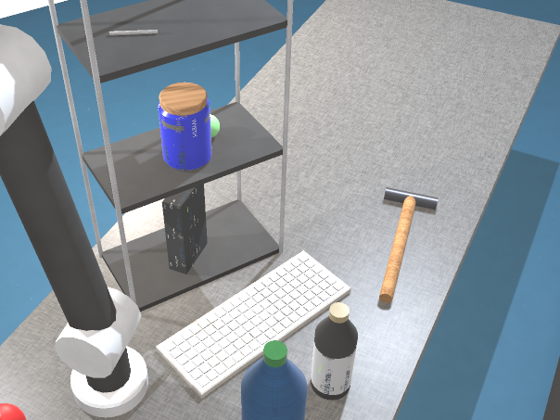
The keyboard located at (251, 323) is it farther from camera than the bottle located at (334, 353)? Return a boolean.
true
Give me the depth of the jar located at (184, 126). Measure in m.
~1.19 m
For this image, determine the depth of point (327, 373). Measure in m.
~1.19 m
In terms of distance from the camera, does point (131, 341) exceed point (496, 323)? Return a boolean.
false
